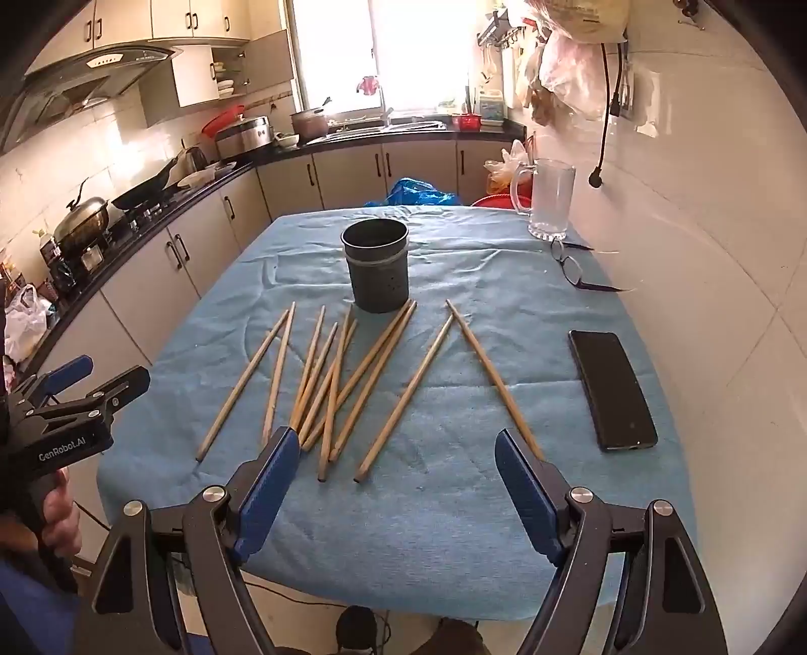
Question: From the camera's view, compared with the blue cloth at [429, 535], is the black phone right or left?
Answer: right

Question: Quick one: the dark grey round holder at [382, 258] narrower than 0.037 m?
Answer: No

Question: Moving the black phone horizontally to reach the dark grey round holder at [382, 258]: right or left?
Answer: left

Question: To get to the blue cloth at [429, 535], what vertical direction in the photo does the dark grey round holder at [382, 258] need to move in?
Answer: down

